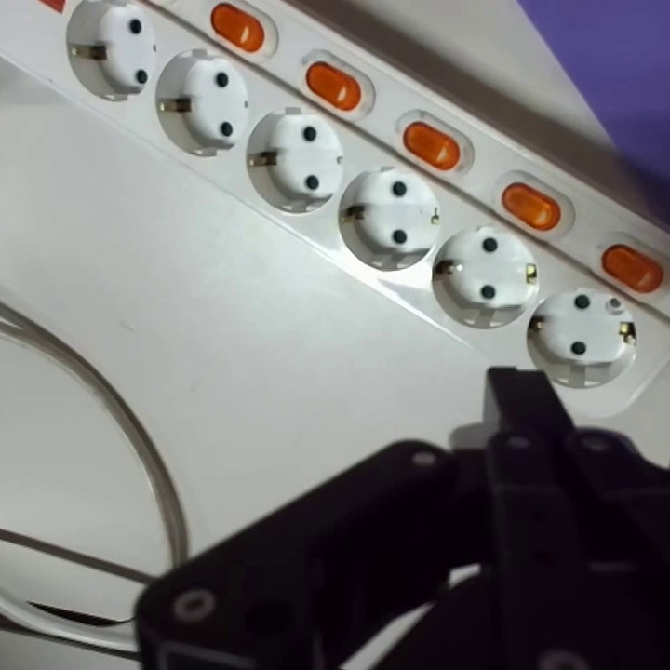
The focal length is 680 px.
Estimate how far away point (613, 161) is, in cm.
26.8
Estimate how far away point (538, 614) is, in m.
0.076
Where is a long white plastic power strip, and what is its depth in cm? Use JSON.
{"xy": [110, 49], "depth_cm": 28.0}
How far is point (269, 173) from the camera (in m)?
0.278
